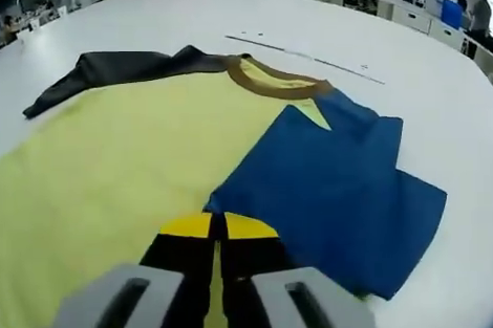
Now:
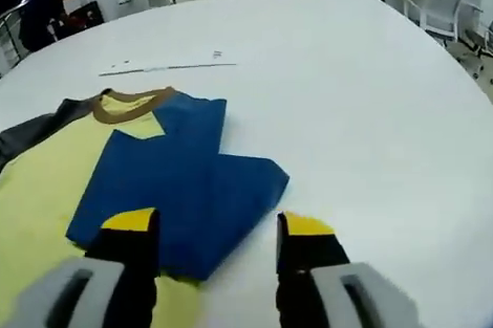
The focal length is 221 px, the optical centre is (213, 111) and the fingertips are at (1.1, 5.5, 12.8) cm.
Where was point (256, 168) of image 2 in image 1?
[433, 197]
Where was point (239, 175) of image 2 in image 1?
[422, 200]
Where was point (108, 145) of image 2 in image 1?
[279, 118]
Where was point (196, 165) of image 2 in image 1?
[374, 174]
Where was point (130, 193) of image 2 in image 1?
[300, 180]
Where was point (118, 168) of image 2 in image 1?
[287, 147]
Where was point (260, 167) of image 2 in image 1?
[437, 197]
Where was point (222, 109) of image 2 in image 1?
[399, 128]
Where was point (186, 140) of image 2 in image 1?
[364, 146]
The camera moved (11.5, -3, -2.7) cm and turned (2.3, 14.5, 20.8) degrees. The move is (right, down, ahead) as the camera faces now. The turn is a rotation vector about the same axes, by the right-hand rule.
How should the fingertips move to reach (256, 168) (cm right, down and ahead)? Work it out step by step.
Same point in image 1: (433, 197)
Lens distortion: too large to triangulate
Depth ≈ 15.6 cm
Right of the camera ≈ 3.1 cm
Down from the camera ≈ 4.2 cm
From the fingertips = (right, down, depth) - fingertips = (3.1, 4.2, 15.6) - (1.1, 5.5, 12.8) = (2.0, -1.3, 2.8) cm
Would the fingertips close on that exact spot? no
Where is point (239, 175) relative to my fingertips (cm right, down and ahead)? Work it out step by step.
Same point in image 1: (422, 200)
Lens distortion: too large to triangulate
Depth ≈ 15.4 cm
Right of the camera ≈ 1.9 cm
Down from the camera ≈ 4.7 cm
From the fingertips = (right, down, depth) - fingertips = (1.9, 4.7, 15.4) - (1.1, 5.5, 12.8) = (0.8, -0.8, 2.6) cm
Would the fingertips close on that exact spot? no
